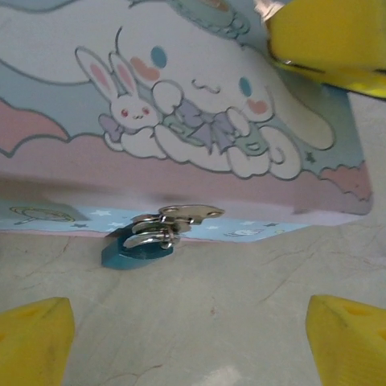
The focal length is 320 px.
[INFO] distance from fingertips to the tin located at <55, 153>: 6cm
